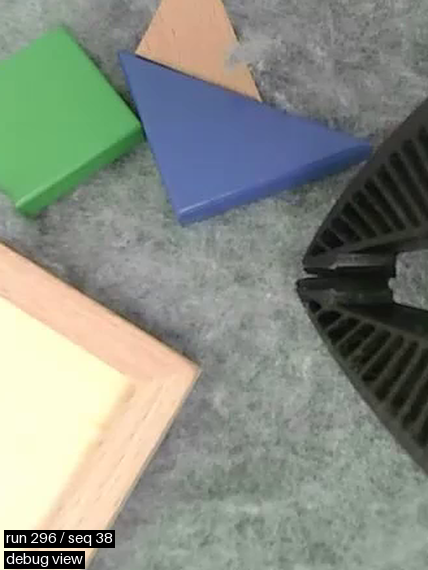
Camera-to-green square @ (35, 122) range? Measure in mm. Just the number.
141
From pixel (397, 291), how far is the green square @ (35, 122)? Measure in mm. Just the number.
96
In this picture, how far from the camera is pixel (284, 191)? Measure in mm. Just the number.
142
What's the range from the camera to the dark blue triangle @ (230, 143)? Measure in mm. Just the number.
137
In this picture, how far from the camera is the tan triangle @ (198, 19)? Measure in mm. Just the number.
141
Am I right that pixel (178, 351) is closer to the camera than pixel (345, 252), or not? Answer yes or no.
no
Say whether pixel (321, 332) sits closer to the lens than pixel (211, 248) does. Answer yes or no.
yes
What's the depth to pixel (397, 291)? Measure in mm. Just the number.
139
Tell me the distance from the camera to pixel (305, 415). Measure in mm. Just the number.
136
